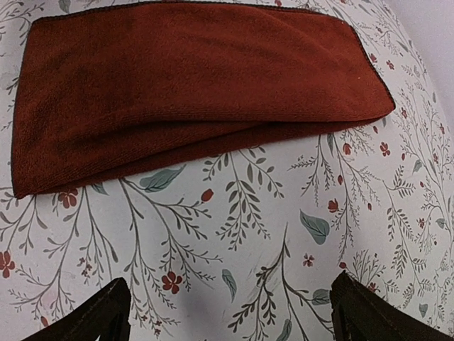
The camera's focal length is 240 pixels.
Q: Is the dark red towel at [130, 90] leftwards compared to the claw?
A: yes
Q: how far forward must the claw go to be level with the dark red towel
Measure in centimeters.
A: About 9.2 centimeters, forward only.
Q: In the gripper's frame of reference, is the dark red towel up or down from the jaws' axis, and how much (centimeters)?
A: Offset is 7.2 centimeters up.
